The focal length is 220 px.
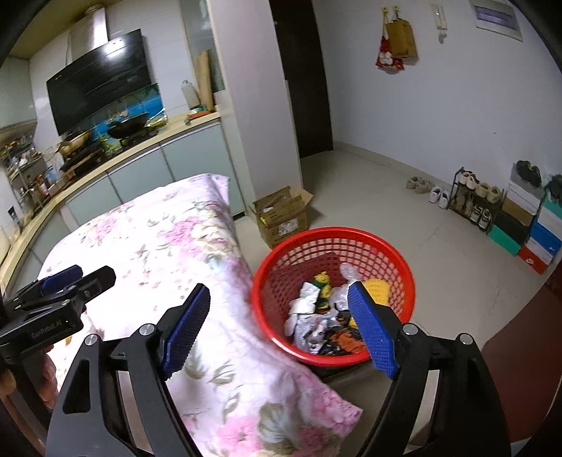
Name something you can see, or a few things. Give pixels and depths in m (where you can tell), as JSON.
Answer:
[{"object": "red mesh basket", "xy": [334, 233]}, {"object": "yellow packet", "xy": [379, 290], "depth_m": 0.273}, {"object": "cardboard box", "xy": [281, 214], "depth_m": 1.177}, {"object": "shoe rack", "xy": [474, 200]}]

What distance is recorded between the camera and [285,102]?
1006 mm

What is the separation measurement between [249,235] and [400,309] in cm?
124.6

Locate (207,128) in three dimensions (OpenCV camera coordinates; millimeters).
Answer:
(-422, -600, 1124)

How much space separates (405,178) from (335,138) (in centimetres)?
103.4

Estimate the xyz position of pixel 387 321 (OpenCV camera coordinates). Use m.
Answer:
(0.046, 0.038, 0.078)

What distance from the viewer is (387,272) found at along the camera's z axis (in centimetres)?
28.8

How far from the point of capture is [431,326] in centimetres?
71.9

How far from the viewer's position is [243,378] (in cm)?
16.8

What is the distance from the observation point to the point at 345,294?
313 mm

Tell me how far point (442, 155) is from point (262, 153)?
1444mm

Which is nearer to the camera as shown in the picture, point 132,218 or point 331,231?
point 331,231

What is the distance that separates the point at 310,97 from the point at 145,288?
2307 millimetres

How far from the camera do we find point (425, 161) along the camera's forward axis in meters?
1.497

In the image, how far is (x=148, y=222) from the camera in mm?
420

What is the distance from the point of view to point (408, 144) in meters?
1.566

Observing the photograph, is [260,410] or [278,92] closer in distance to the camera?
[260,410]

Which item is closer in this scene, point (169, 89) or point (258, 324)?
point (258, 324)
